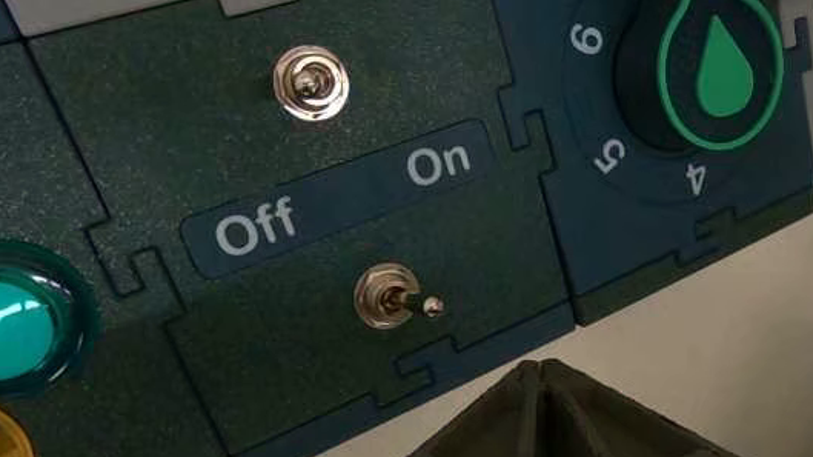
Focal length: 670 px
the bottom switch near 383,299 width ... 17 millimeters
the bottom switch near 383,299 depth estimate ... 166 millimeters
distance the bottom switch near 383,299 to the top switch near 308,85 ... 53 millimeters
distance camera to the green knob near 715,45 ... 170 millimeters
